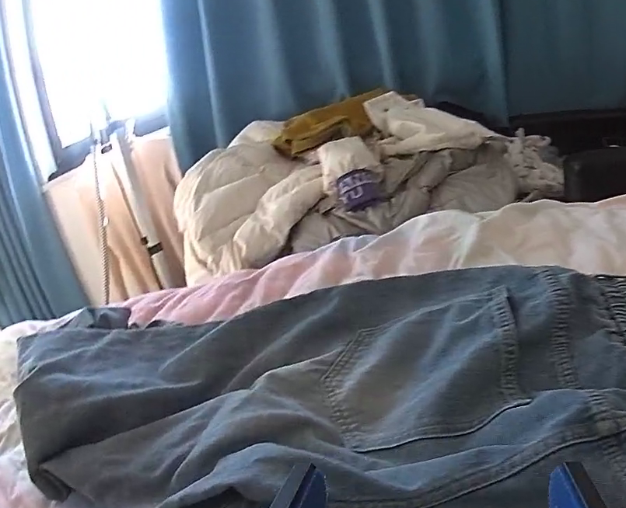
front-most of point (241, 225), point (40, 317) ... point (241, 225)
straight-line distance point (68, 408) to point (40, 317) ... 1.7 m
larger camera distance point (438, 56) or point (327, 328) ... point (438, 56)
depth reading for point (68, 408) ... 0.4 m
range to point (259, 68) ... 1.5 m
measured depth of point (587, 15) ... 1.3 m
